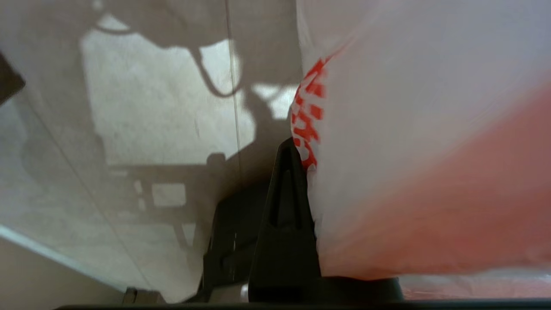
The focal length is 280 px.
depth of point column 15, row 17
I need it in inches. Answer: 14.1 inches
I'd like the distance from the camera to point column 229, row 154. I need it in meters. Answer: 0.525 meters
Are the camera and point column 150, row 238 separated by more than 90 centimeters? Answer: No
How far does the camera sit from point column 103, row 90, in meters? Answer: 0.429 meters
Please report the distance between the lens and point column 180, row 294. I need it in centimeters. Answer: 88.7 centimeters
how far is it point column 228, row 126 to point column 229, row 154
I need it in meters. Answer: 0.063 meters
